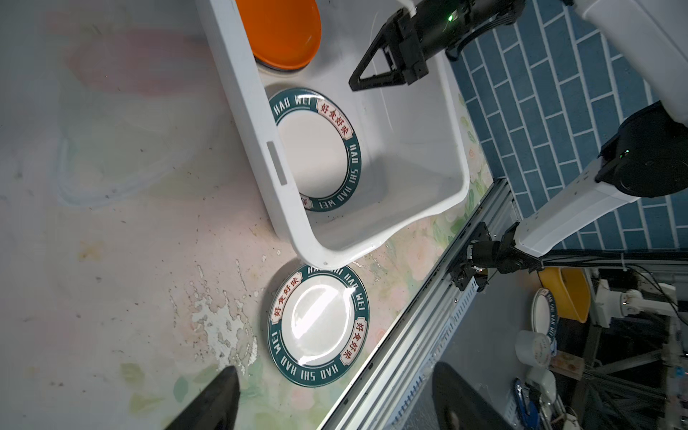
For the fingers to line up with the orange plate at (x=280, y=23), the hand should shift 74 millimeters to the left.
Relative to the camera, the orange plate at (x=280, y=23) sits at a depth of 359 millimeters.
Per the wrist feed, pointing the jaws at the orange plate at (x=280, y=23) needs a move up.
